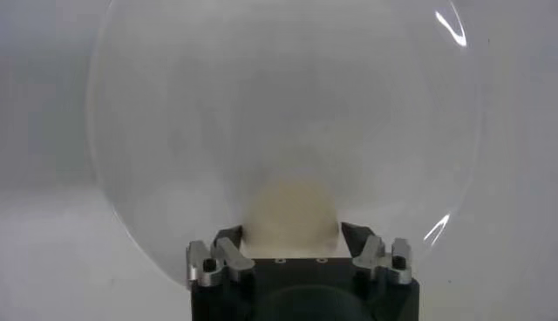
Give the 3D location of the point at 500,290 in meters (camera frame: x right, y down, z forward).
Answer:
(0.252, 0.143, 0.326)

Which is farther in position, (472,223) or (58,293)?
(472,223)

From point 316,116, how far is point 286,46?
0.060 meters

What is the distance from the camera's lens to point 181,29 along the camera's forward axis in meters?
0.201

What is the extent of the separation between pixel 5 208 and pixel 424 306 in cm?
37.4

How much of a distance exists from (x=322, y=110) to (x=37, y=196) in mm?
222

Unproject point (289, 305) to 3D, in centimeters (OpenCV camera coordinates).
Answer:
(0.4, 6.1, 12.6)

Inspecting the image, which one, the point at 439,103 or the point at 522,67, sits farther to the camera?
the point at 522,67

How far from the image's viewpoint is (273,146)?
0.234 m

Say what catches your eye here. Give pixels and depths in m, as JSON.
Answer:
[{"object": "plate", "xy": [279, 105], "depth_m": 0.231}]

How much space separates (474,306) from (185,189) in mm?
336

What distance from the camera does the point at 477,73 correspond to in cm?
27.7

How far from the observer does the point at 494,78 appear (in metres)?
0.287

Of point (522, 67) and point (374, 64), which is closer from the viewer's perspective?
point (374, 64)

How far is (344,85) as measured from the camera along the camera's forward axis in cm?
24.4

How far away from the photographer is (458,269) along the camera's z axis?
0.304 meters

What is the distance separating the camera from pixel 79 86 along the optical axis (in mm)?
201

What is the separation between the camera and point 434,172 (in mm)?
270
